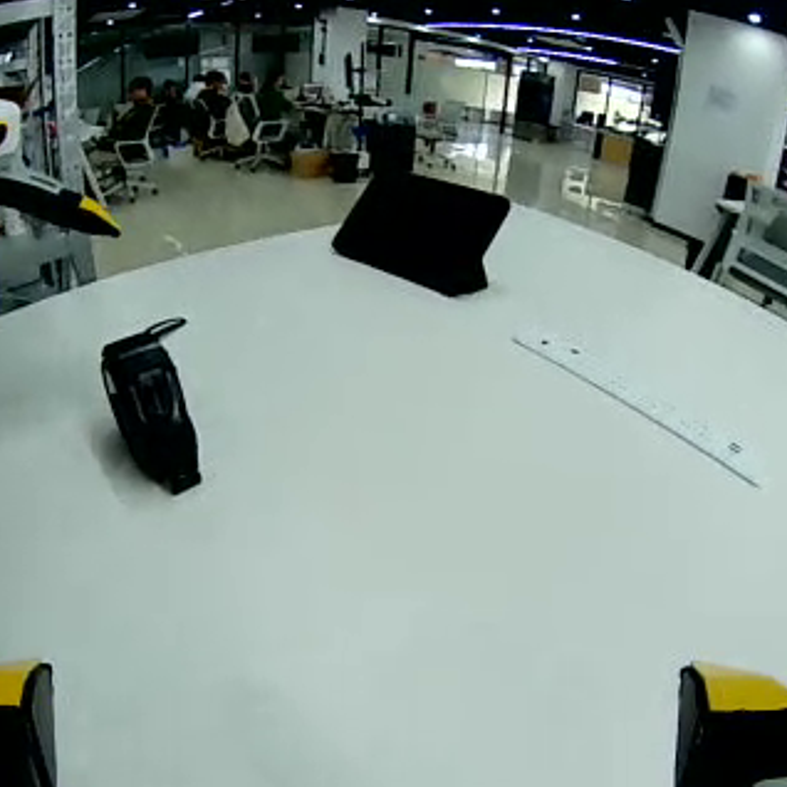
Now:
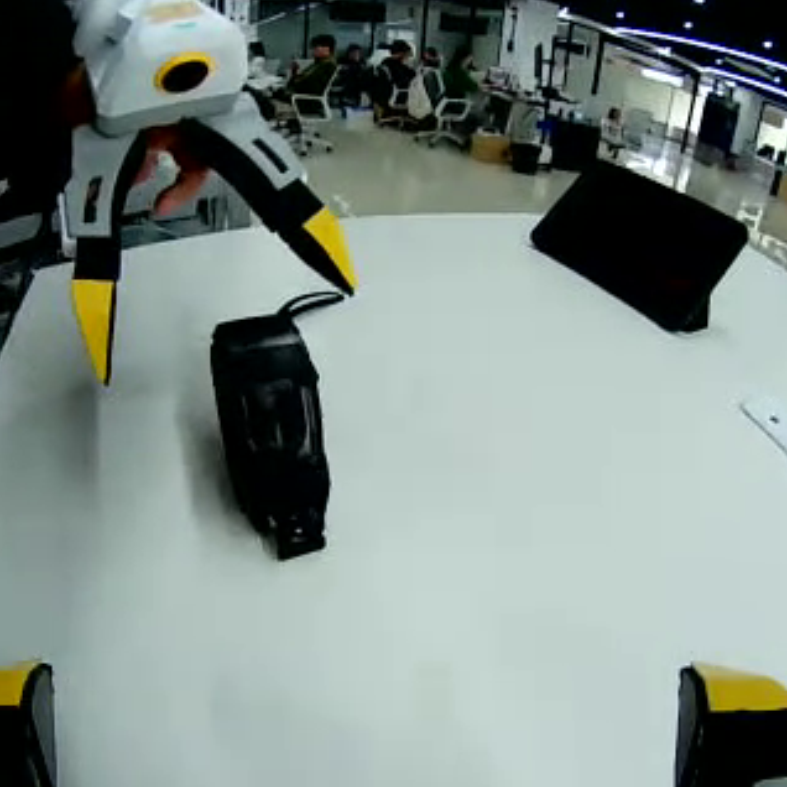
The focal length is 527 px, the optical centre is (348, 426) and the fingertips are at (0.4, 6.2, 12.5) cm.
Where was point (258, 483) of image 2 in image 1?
[153, 449]
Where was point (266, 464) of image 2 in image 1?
[154, 429]
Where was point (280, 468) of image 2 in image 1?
[164, 430]
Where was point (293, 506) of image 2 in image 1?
[176, 456]
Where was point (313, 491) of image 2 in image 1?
[188, 446]
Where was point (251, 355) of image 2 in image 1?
[130, 358]
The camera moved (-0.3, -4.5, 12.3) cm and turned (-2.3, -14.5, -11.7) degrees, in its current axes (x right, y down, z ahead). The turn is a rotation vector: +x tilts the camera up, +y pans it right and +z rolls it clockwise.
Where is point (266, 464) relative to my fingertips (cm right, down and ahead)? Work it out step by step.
In image 1: (154, 429)
Lens distortion: small
With the camera's turn undone = (154, 429) rotated by (2.3, 14.5, 11.7) degrees = (300, 384)
Shift in y = 384 - 464 = -80 px
Pixels from centre = 384 - 426 = -42 px
Depth = (focal length · move down - pixels from centre · move ahead) / shift = (527 · (-4.5) - (-42) · 12.3) / (-80) = (-2371.5 - (-516.6)) / (-80) = -1854.9 / (-80) = 23.2 cm
Right of the camera = (x - centre x) · depth / focal length = (266 - 348) · 23.2 / 527 = -3.6 cm
Down from the camera = (y - centre y) · depth / focal length = (464 - 426) · 23.2 / 527 = 1.7 cm
From the fingertips = (right, down, depth) - fingertips = (-3.6, 1.7, 23.2) - (0.4, 6.2, 12.5) = (-4.0, -4.5, 10.7) cm
Would the fingertips close on that exact spot? no
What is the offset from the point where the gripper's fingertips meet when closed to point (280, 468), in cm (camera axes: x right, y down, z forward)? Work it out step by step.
In image 1: (164, 430)
Lens distortion: small
With the camera's turn undone = (164, 430) rotated by (2.3, 14.5, 11.7) degrees = (308, 387)
Shift in y = 387 - 468 = -81 px
Pixels from centre = 387 - 426 = -39 px
Depth = (focal length · move down - pixels from centre · move ahead) / shift = (527 · (-4.5) - (-39) · 12.3) / (-81) = (-2371.5 - (-479.7)) / (-81) = -1891.8 / (-81) = 23.4 cm
Right of the camera = (x - centre x) · depth / focal length = (280 - 348) · 23.4 / 527 = -3.0 cm
Down from the camera = (y - centre y) · depth / focal length = (468 - 426) · 23.4 / 527 = 1.9 cm
From the fingertips = (right, down, depth) - fingertips = (-3.0, 1.9, 23.4) - (0.4, 6.2, 12.5) = (-3.4, -4.3, 10.9) cm
Would the fingertips close on that exact spot? no
